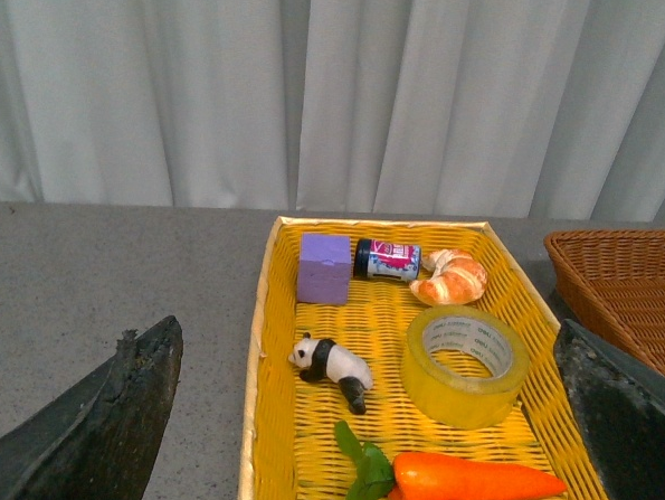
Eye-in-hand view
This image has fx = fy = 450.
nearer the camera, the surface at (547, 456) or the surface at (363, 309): The surface at (547, 456).
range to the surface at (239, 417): 40 centimetres.
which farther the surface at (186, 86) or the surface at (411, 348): The surface at (186, 86).
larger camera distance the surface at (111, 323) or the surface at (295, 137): The surface at (295, 137).
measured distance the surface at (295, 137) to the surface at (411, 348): 39 centimetres.
